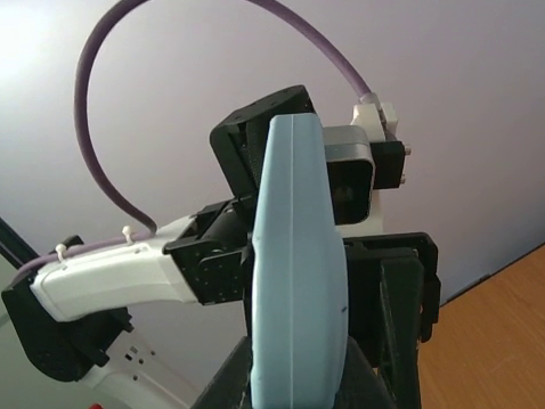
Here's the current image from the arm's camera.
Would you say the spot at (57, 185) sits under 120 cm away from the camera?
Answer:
yes
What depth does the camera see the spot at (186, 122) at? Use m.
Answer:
approx. 0.701 m
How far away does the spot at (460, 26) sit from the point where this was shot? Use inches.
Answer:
approx. 25.8 in
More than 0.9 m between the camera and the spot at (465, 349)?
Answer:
no
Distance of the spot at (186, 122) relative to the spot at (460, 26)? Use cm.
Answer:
approx. 44.2 cm
